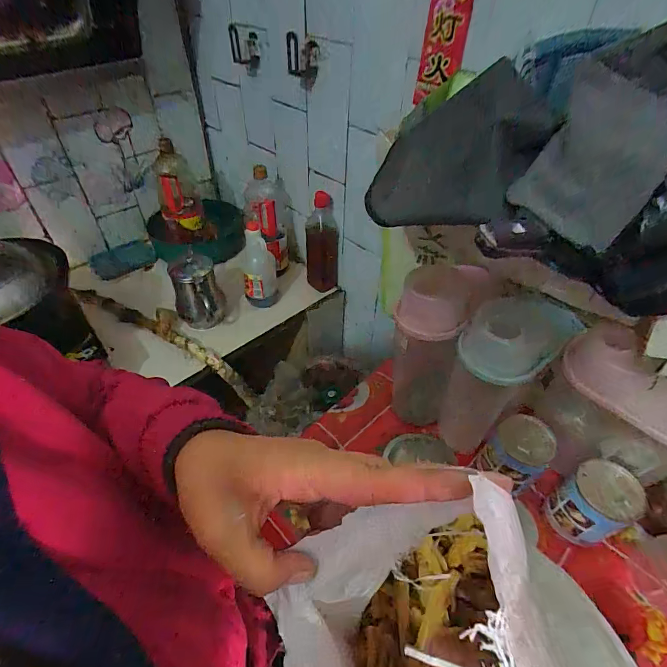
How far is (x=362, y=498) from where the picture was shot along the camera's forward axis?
0.175 meters

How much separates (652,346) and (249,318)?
0.935m

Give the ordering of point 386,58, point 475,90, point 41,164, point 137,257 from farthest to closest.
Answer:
point 137,257, point 41,164, point 386,58, point 475,90

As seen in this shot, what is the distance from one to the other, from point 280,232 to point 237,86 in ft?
1.194

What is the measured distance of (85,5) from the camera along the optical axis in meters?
0.675

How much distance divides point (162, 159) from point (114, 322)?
1.410ft

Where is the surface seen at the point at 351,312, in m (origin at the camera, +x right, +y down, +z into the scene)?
(0.053, -0.062, 1.169)

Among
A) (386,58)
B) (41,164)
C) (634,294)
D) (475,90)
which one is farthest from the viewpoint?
(41,164)

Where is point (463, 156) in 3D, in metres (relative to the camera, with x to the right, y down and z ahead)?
(0.165, -0.224, 0.508)

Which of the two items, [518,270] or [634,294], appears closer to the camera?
[634,294]

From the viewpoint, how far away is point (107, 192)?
3.492ft

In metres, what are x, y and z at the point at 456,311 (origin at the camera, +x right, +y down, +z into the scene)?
(0.141, -0.024, 0.455)

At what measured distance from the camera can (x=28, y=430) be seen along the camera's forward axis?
0.215 meters

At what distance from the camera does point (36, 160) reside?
3.019 feet

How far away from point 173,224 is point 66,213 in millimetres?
272

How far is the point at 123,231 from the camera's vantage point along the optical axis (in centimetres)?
111.9

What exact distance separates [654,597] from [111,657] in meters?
0.581

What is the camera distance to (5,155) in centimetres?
87.0

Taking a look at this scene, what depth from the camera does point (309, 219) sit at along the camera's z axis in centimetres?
104.3

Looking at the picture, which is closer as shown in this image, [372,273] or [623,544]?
[623,544]

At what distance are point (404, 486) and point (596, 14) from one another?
0.616 meters

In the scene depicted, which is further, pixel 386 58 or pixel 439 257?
pixel 386 58

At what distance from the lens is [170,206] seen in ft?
3.480
